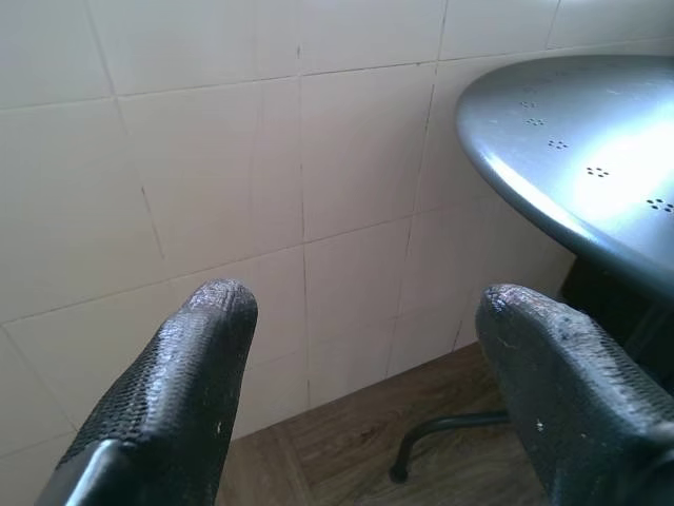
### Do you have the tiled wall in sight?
yep

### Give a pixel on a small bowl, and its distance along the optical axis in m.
not in the image

